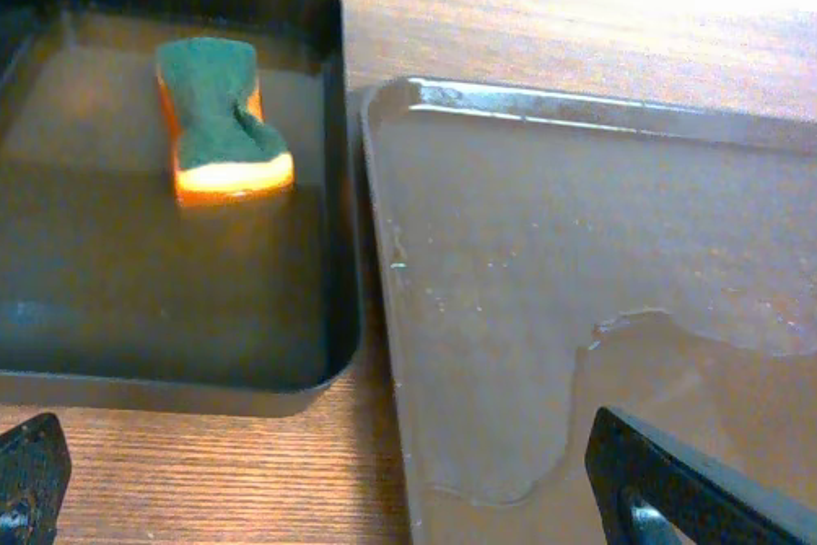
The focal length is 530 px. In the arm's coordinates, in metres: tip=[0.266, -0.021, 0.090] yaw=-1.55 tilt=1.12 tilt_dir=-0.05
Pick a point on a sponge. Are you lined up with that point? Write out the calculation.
Sponge: pixel (230, 155)
Where the gripper would land if it went straight down: (282, 539)
Offset right in the picture ≈ -0.035 m
Offset up in the picture ≈ 0.154 m
Picture right, in the arm's axes = (cos(yaw), sin(yaw)) = (cos(-1.55), sin(-1.55)) = (0.021, -1.000)
Picture up, in the arm's axes = (-sin(yaw), cos(yaw)) = (1.000, 0.021)
Move = offset right × picture right + offset up × picture up = -0.035 × (0.021, -1.000) + 0.154 × (1.000, 0.021) = (0.153, 0.038) m
Goal = tip + move = (0.266, -0.021) + (0.153, 0.038) = (0.419, 0.017) m
Length of the move = √(0.153² + 0.038²) = 0.158 m
Lined up (within 0.02 m)? 0.158 ≥ 0.02, so no
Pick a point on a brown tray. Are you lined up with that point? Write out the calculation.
Brown tray: pixel (614, 233)
Where the gripper would land if it went straight down: (282, 539)
Offset right in the picture ≈ 0.175 m
Offset up in the picture ≈ 0.157 m
Picture right, in the arm's axes = (cos(yaw), sin(yaw)) = (cos(-1.55), sin(-1.55)) = (0.021, -1.000)
Picture up, in the arm's axes = (-sin(yaw), cos(yaw)) = (1.000, 0.021)
Move = offset right × picture right + offset up × picture up = 0.175 × (0.021, -1.000) + 0.157 × (1.000, 0.021) = (0.161, -0.172) m
Goal = tip + move = (0.266, -0.021) + (0.161, -0.172) = (0.427, -0.193) m
Length of the move = √(0.161² + (-0.172)²) = 0.236 m
Lined up (within 0.02 m)? 0.236 ≥ 0.02, so no
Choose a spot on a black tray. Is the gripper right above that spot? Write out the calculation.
Black tray: pixel (21, 279)
Where the gripper would land if it went straight down: (282, 539)
Offset right in the picture ≈ -0.113 m
Offset up in the picture ≈ 0.092 m
Picture right, in the arm's axes = (cos(yaw), sin(yaw)) = (cos(-1.55), sin(-1.55)) = (0.021, -1.000)
Picture up, in the arm's axes = (-sin(yaw), cos(yaw)) = (1.000, 0.021)
Move = offset right × picture right + offset up × picture up = -0.113 × (0.021, -1.000) + 0.092 × (1.000, 0.021) = (0.090, 0.115) m
Goal = tip + move = (0.266, -0.021) + (0.090, 0.115) = (0.356, 0.094) m
Length of the move = √(0.090² + 0.115²) = 0.146 m
Lined up (within 0.02 m)? 0.146 ≥ 0.02, so no
